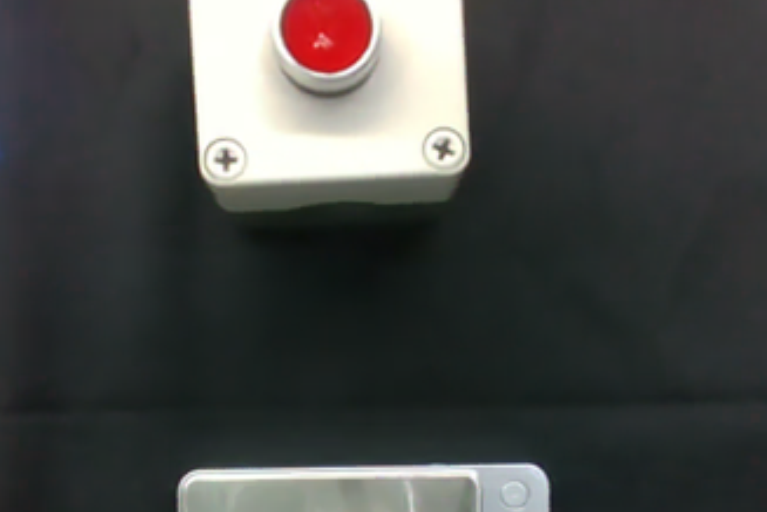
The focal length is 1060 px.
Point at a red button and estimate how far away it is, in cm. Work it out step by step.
Position in the image: (331, 29)
Opposite edges: (280, 28), (374, 28)
Size in the image = 374 - 280 = 94 px
Actual size ≈ 2.4 cm
Distance from the camera = focal length × actual size / size in the image = 1060 × 2.4 / 94 = 27.1 cm
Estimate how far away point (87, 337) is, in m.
0.369
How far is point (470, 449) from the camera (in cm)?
37.5
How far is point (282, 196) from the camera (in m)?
0.305
